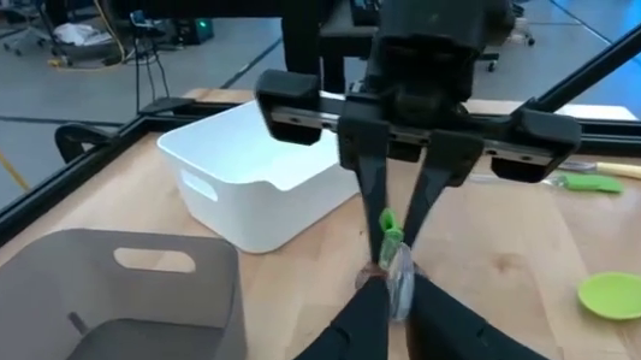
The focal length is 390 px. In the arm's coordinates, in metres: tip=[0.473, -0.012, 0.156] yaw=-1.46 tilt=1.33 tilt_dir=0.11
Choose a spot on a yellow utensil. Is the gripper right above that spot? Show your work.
Yellow utensil: at (621, 295)
Going straight down, the gripper lands: below the image
Error right in the image ≈ 0.193 m
Error up in the image ≈ 0.133 m
Image right, in the arm's axes = (cos(yaw), sin(yaw)) = (cos(-1.46), sin(-1.46)) = (0.111, -0.994)
Image up, in the arm's axes = (-sin(yaw), cos(yaw)) = (0.994, 0.111)
Move = error right × image right + error up × image up = 0.193 × (0.111, -0.994) + 0.133 × (0.994, 0.111) = (0.154, -0.177) m
New position = tip + move = (0.473, -0.012) + (0.154, -0.177) = (0.627, -0.189) m
Length of the move = √(0.154² + (-0.177)²) = 0.235 m
Lined up (within 0.02 m)? 0.235 ≥ 0.02, so no
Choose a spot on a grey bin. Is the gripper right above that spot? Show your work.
Grey bin: at (81, 320)
Going straight down, the gripper lands: below the image
Error right in the image ≈ -0.205 m
Error up in the image ≈ 0.108 m
Image right, in the arm's axes = (cos(yaw), sin(yaw)) = (cos(-1.46), sin(-1.46)) = (0.111, -0.994)
Image up, in the arm's axes = (-sin(yaw), cos(yaw)) = (0.994, 0.111)
Move = error right × image right + error up × image up = -0.205 × (0.111, -0.994) + 0.108 × (0.994, 0.111) = (0.085, 0.216) m
New position = tip + move = (0.473, -0.012) + (0.085, 0.216) = (0.558, 0.204) m
Length of the move = √(0.085² + 0.216²) = 0.232 m
Lined up (within 0.02 m)? 0.232 ≥ 0.02, so no
